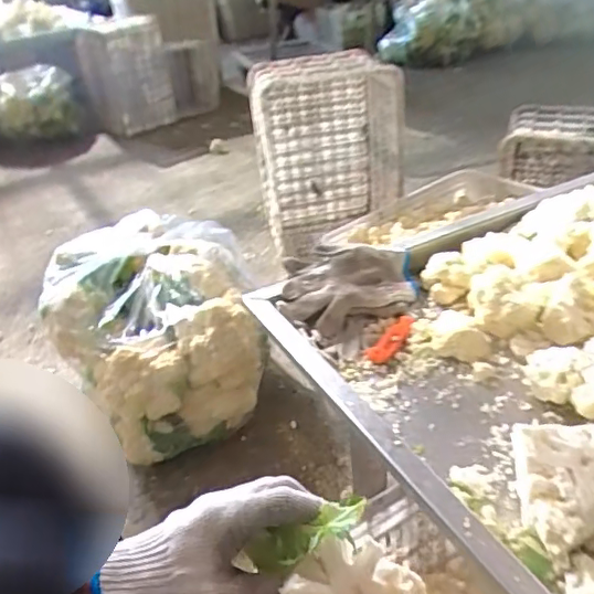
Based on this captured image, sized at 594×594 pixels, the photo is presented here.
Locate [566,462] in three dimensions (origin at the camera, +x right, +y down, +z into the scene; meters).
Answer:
(0.235, 0.144, 0.537)

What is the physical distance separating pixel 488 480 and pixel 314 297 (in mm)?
332

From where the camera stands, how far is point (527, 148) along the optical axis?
1.840 metres

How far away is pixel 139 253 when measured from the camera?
134.2 cm

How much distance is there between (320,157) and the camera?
205.6 cm

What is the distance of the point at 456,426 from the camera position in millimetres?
674

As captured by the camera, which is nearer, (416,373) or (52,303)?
(416,373)

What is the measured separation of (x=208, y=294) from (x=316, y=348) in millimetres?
429

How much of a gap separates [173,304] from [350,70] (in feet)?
3.440

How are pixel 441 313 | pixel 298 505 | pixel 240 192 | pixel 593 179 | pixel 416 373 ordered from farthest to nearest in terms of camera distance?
pixel 240 192 > pixel 593 179 > pixel 441 313 > pixel 416 373 > pixel 298 505

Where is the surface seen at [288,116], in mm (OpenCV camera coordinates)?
(-28, -602, 2059)

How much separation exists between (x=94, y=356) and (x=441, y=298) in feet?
2.120

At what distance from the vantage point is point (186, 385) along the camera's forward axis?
45.34 inches

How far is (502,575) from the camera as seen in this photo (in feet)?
1.554

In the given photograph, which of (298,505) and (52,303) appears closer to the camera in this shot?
(298,505)

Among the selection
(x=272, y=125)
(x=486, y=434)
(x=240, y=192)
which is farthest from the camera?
(x=240, y=192)

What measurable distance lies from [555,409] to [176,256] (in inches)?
31.43

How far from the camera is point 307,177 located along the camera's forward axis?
210.7 cm

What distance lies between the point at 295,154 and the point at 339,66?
357mm

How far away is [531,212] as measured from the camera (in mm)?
1029

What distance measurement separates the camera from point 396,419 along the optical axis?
0.693 m

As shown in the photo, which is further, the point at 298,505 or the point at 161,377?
the point at 161,377

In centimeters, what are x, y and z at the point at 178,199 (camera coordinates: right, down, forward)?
(-51.2, -42.1, 266.2)
